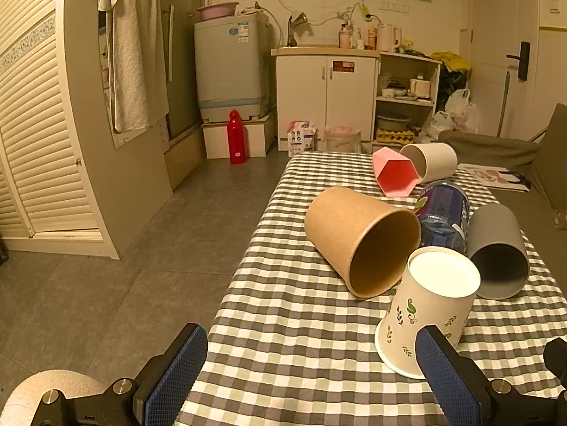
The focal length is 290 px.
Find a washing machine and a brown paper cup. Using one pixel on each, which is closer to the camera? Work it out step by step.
Washing machine: at (231, 64), depth ≈ 159.7 cm
Brown paper cup: at (361, 238), depth ≈ 21.9 cm
Comparison: 21.9 < 159.7
Closer: brown paper cup
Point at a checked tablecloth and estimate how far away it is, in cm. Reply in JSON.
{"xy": [302, 349], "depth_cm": 21.8}
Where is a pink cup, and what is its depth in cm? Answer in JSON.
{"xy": [392, 171], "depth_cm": 41.4}
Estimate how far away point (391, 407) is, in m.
0.17
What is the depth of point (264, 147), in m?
1.99
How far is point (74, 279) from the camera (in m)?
0.97
